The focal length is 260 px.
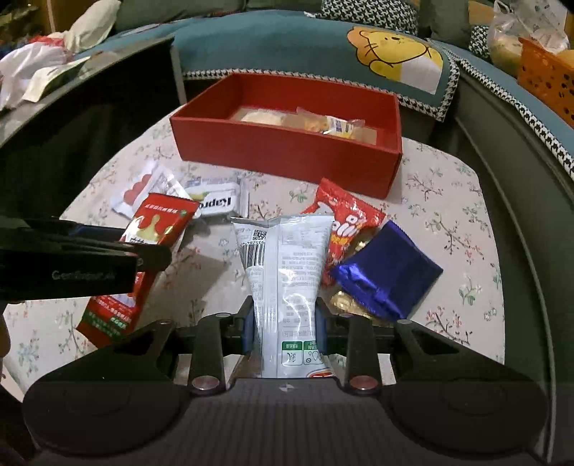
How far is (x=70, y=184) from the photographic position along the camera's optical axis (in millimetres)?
428

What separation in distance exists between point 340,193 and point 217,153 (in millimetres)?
164

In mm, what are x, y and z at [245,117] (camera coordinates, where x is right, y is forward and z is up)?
(-54, 337, 169)

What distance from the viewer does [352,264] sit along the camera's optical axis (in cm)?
21.9

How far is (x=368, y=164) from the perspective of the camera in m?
0.27

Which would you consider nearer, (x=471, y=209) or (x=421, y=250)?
(x=421, y=250)

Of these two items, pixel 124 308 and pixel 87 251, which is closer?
pixel 87 251

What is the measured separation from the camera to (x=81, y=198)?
311mm

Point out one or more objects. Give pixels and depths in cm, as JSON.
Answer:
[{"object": "blue foil packet", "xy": [387, 276], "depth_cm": 21.4}, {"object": "barcode", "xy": [255, 254], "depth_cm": 14.5}, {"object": "red gummy bag", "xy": [344, 219], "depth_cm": 26.5}, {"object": "white gum pack", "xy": [219, 201], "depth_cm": 27.7}]

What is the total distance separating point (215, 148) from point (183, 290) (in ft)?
0.60

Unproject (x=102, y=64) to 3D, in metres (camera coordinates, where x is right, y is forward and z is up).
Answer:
(-0.381, 0.367, 0.368)

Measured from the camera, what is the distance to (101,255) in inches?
3.47

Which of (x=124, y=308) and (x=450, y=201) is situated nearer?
(x=124, y=308)

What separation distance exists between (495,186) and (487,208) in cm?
4.7

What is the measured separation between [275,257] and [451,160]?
38.6 centimetres

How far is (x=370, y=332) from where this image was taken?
8.1 centimetres

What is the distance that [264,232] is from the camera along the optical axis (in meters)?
0.15

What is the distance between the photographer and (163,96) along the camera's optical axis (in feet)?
1.91
